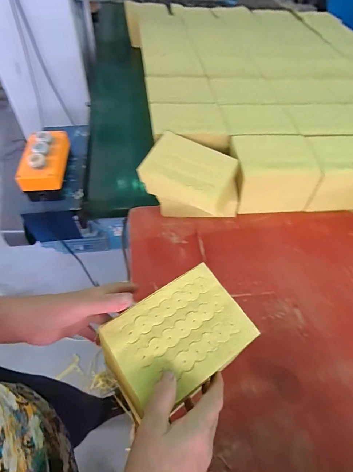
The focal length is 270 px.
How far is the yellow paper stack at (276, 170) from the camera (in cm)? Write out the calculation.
Edges: (238, 174), (321, 174)
Physical span ≈ 18.4 cm
Apparent span = 321 − 238 = 83 px
Depth = focal length × physical span ÷ apparent span = 270 × 18.4 ÷ 83 = 59.9 cm
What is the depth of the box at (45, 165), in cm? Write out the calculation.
Edges: (42, 131), (42, 191)
Physical span ≈ 12.4 cm
Apparent span = 191 − 131 = 60 px
Depth = focal length × physical span ÷ apparent span = 270 × 12.4 ÷ 60 = 55.8 cm
